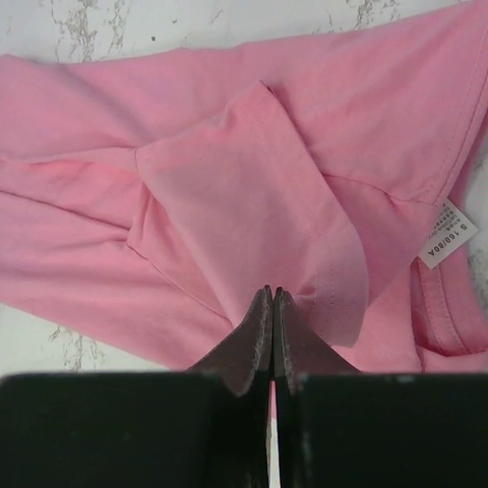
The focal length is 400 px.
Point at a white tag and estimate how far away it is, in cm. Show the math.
Pixel: (454, 229)
Edge pixels: (420, 257), (463, 214)
Size in pixels = sqrt((463 - 420)^2 + (257 - 214)^2) = 61 px
True size: about 3.1 cm
Distance = focal length * true size / size in pixels = 400 * 3.1 / 61 = 20.3 cm
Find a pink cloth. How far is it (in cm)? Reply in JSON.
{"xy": [137, 192], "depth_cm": 30.9}
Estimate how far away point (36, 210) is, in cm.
36.8
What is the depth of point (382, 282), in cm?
20.5
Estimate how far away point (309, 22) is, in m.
0.250
